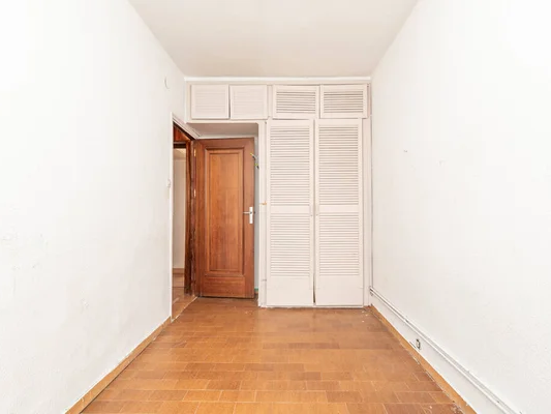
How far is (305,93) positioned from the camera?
3.97 metres

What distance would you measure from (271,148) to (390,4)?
1888mm

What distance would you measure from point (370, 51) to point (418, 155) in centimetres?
132

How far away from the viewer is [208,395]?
2085 mm

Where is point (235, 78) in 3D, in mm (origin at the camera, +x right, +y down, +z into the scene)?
(-462, -1478, 3974)

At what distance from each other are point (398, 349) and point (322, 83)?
2863 mm

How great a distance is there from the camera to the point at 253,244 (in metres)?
4.47

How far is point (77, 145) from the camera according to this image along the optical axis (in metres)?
1.95

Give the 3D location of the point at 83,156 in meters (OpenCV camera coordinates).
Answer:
(-1.11, -0.29, 2.00)

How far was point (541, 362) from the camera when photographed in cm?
135

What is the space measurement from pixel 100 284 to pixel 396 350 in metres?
2.24

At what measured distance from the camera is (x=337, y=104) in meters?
3.96

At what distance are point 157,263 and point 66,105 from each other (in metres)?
1.65

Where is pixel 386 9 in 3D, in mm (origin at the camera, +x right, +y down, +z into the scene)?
(845, -1503, 2629)

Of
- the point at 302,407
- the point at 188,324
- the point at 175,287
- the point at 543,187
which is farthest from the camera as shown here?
the point at 175,287

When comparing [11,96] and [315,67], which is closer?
[11,96]

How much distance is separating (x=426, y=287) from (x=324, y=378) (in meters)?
0.94

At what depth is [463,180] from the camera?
75.9 inches

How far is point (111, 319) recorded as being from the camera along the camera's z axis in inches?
91.1

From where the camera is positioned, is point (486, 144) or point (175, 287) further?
point (175, 287)

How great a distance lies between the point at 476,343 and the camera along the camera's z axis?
1.81m

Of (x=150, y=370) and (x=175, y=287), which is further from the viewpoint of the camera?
(x=175, y=287)

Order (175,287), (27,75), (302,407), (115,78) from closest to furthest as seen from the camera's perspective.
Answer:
(27,75), (302,407), (115,78), (175,287)
